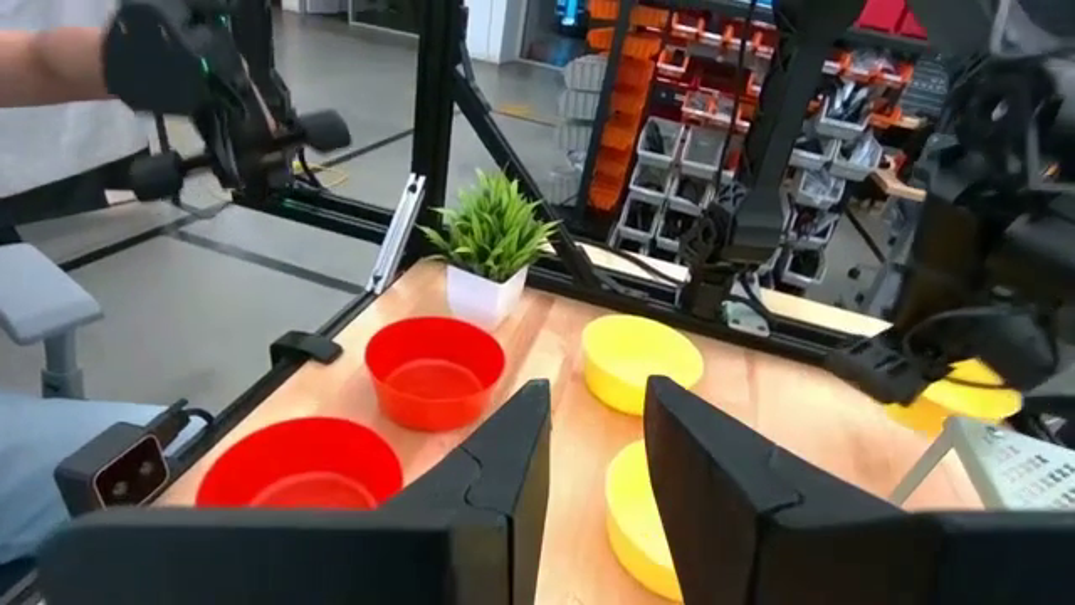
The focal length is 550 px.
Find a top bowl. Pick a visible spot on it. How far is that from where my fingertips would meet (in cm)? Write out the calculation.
Where the fingertips would meet: at (593, 397), depth ≈ 10.9 cm
Top bowl: at (635, 350), depth ≈ 55.8 cm
Forward = object depth - fingertip depth = 55.8 - 10.9 = 44.9 cm
Right of the fingertips ≈ 8.7 cm
Down from the fingertips ≈ 2.8 cm
Total distance = √(forward² + right² + down²) = √(44.9² + 8.7² + 2.8²) = 45.8 cm
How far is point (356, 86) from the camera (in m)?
4.041
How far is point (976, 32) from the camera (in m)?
0.342
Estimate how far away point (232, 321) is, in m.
1.740
